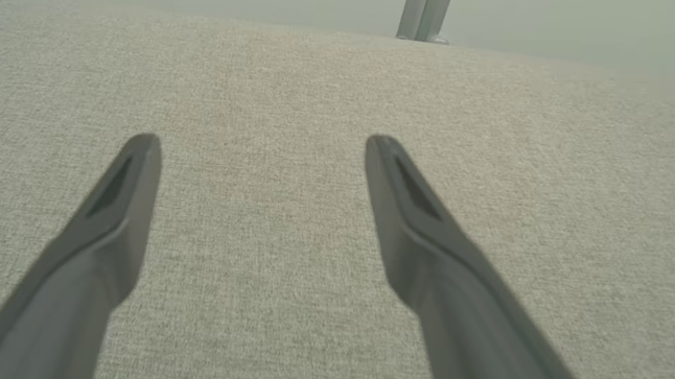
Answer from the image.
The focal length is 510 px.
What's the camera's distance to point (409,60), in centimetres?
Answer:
43.6
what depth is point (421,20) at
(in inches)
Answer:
31.8
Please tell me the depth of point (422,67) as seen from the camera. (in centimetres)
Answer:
42.7
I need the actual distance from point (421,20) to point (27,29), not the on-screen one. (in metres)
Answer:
0.606
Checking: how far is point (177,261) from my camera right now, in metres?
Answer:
0.224
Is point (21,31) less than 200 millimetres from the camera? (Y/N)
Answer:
N
